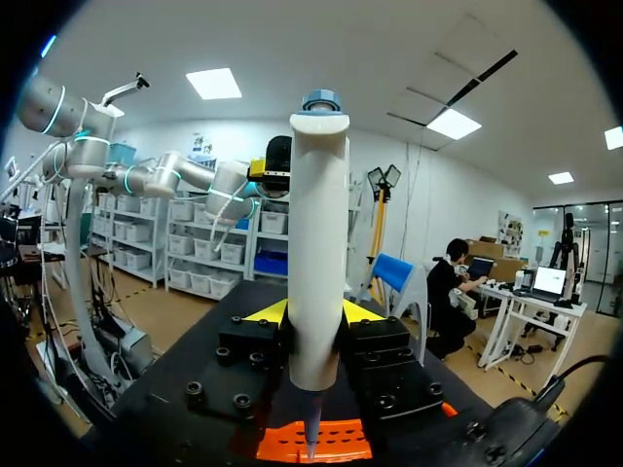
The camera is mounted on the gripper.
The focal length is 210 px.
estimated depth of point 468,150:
252 centimetres.
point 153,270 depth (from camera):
208 centimetres.
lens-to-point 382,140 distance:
284 centimetres.
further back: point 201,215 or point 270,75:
Point 201,215.
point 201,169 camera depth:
72 centimetres.
